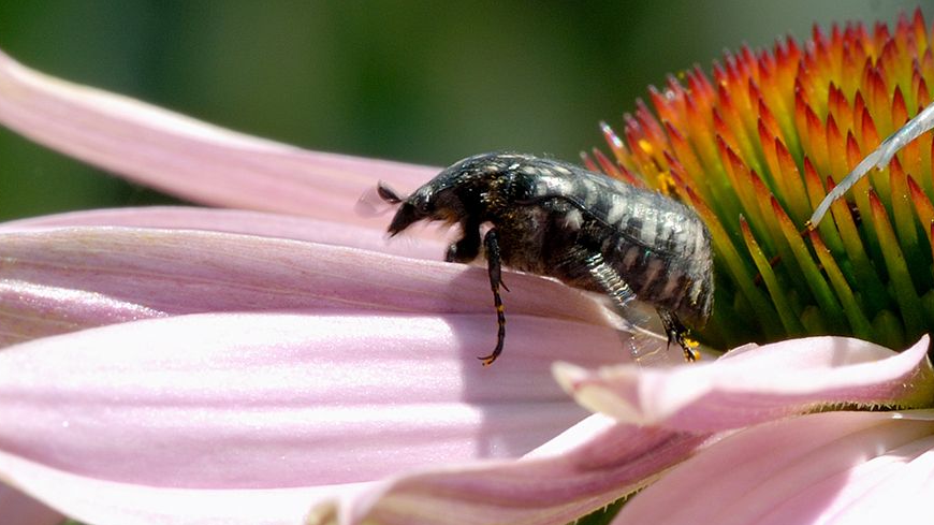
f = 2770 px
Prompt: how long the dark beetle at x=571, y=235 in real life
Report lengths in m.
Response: 0.012

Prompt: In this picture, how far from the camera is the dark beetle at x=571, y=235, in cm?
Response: 9.6

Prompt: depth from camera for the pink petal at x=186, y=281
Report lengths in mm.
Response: 94

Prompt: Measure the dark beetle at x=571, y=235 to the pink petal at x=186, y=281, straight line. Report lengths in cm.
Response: 1.3

